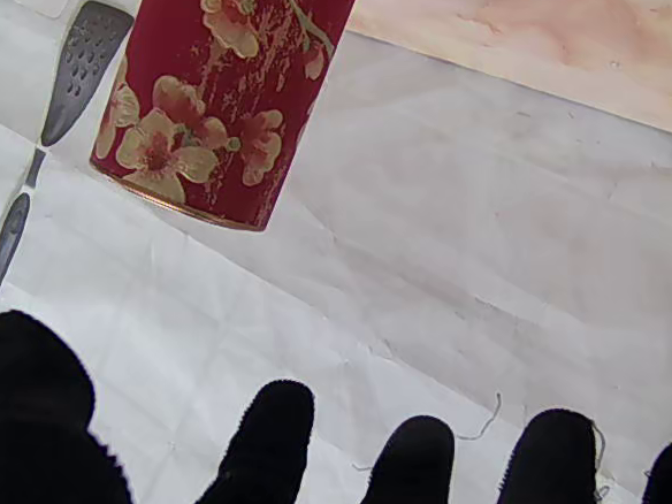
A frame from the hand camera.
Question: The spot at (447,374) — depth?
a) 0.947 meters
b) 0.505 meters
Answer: b)

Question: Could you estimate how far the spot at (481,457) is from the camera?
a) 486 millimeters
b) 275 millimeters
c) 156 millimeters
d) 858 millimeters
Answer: a)

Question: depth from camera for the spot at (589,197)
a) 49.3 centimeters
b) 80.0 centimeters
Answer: a)

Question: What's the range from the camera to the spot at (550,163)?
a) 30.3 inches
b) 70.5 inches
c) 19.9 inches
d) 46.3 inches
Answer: c)

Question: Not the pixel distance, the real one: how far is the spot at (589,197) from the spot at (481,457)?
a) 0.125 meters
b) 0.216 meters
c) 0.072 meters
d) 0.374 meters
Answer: b)

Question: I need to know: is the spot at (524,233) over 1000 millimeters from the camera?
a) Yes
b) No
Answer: b)

